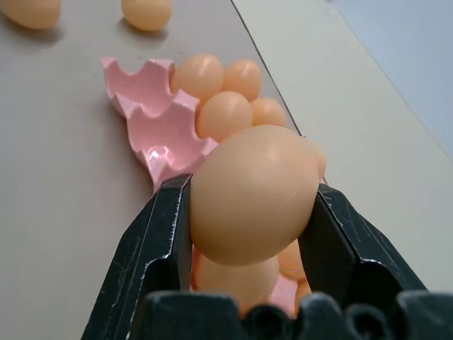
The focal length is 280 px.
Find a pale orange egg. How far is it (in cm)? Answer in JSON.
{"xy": [199, 76], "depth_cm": 21.3}
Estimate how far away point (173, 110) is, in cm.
19.5
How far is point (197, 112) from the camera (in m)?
0.205
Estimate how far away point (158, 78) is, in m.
0.211
